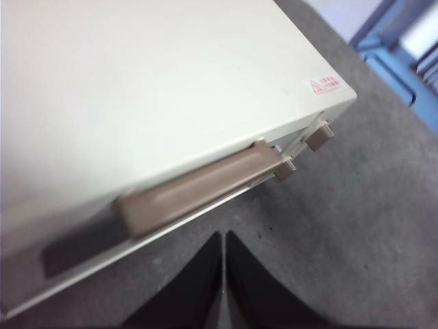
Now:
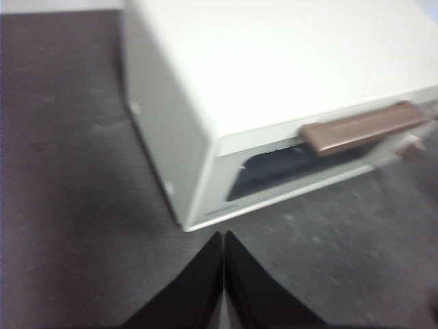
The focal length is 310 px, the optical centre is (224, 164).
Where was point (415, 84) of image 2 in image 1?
[266, 123]
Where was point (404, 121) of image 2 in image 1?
[253, 172]
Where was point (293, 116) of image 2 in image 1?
[91, 196]
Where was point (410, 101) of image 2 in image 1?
[264, 140]
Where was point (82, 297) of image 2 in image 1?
out of view
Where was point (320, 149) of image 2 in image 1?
[136, 230]
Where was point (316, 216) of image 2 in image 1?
[189, 252]
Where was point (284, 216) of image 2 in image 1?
[150, 260]
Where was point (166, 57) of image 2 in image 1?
out of view
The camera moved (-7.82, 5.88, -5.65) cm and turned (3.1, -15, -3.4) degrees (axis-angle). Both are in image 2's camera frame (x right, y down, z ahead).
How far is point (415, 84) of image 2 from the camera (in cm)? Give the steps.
Same point in image 1: (266, 123)
Lens distortion: small
Without the rotation = (266, 123) rotated by (-3.1, 15, 3.4) degrees = (355, 143)
Parallax in x = 355 - 415 = -60 px
Pixels from centre = 355 - 224 = 131 px
Depth = (focal length × move right - pixels from centre × move ahead) / parallax = (310 × (-7.82) - 131 × (-5.65)) / (-60) = (-2424.2 - (-740.15)) / (-60) = -1684.05 / (-60) = 28.1 cm
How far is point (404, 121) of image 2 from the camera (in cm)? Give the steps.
Same point in image 1: (253, 172)
Lens distortion: small
Without the rotation = (253, 172) rotated by (-3.1, 15, 3.4) degrees = (338, 194)
Parallax in y = 194 - 121 = 73 px
Pixels from centre = 194 - 164 = 30 px
Depth = (focal length × move down - pixels from centre × move ahead) / parallax = (310 × 5.88 - 30 × (-5.65)) / 73 = (1822.8 - (-169.5)) / 73 = 1992.3 / 73 = 27.3 cm
